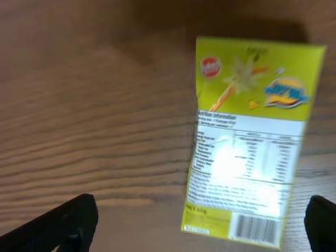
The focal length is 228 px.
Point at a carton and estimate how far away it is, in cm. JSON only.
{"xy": [249, 140], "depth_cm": 15.3}
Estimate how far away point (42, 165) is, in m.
0.23
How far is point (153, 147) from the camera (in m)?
0.20
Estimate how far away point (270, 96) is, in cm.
14.5
